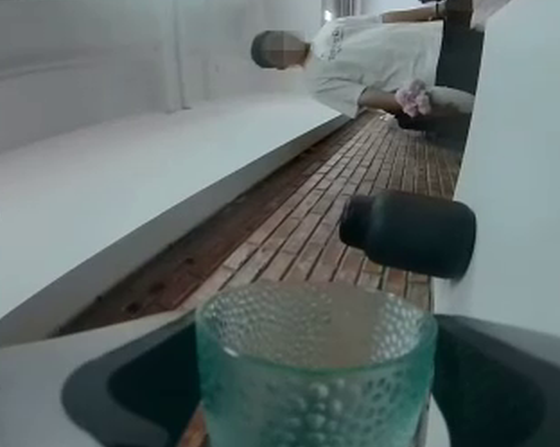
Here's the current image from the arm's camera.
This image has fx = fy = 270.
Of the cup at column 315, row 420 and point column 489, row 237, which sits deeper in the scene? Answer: That's point column 489, row 237.
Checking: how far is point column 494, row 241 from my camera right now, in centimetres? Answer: The camera is 27.5 centimetres from point column 494, row 241.
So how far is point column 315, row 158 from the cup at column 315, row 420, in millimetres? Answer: Just about 1395 millimetres.
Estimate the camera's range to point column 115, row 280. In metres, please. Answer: That's 0.595 metres.
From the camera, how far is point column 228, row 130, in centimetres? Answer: Around 142.8 centimetres.
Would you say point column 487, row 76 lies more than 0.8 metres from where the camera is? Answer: no
